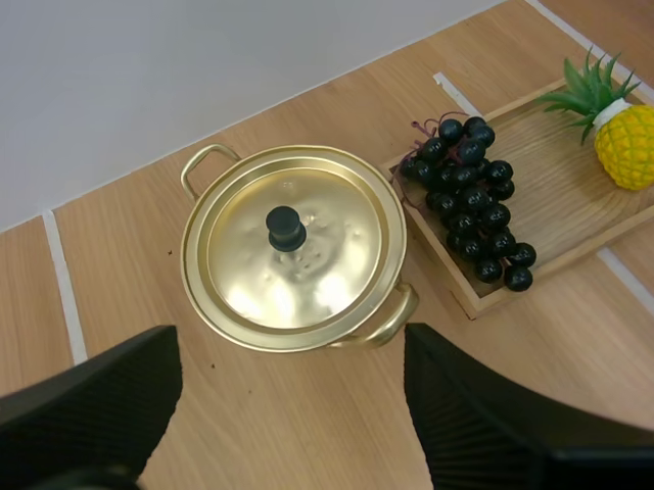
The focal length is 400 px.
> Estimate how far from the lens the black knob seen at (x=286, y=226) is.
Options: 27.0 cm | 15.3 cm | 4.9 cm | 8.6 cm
27.0 cm
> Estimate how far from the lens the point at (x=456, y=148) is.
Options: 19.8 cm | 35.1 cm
35.1 cm
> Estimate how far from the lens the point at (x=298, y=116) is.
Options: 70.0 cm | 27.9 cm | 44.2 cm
44.2 cm
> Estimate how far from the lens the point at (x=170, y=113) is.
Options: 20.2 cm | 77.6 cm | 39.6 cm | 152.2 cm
39.6 cm
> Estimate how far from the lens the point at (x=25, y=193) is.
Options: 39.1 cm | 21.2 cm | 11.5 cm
39.1 cm
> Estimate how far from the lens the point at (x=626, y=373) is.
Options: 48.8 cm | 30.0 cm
30.0 cm
